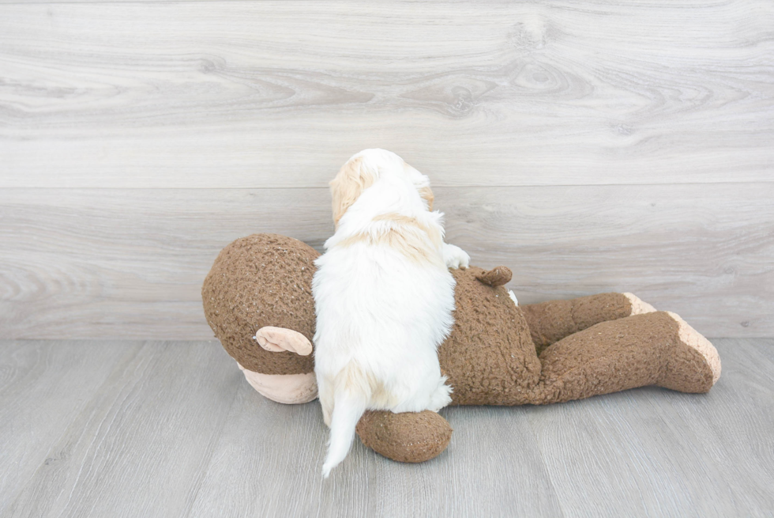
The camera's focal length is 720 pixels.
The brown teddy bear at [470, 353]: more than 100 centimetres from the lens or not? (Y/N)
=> N
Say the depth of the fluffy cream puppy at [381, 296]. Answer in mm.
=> 693
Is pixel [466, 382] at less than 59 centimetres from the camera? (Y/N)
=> N
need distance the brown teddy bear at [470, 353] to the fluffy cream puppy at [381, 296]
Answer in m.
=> 0.127
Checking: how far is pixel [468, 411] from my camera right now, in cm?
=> 78.7
